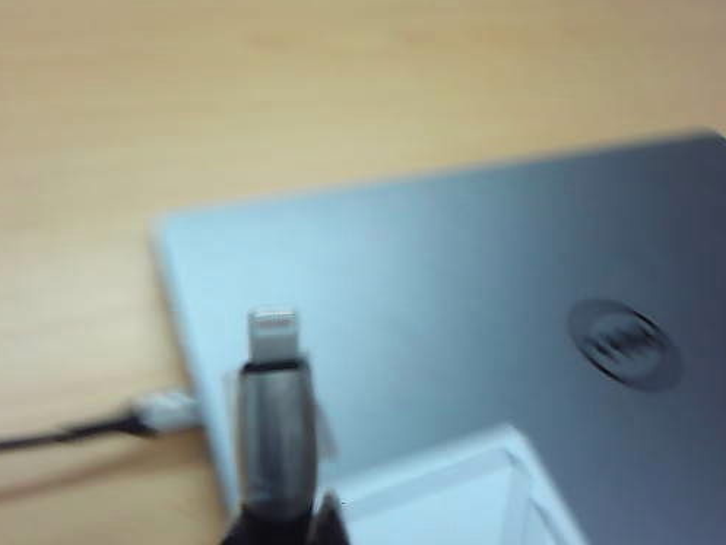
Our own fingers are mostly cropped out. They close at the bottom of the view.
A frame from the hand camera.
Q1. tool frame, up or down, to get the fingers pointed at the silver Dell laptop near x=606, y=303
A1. down

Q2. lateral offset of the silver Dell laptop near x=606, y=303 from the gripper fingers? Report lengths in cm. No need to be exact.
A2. 11 to the right

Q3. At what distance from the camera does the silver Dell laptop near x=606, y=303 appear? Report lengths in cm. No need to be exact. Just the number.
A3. 28

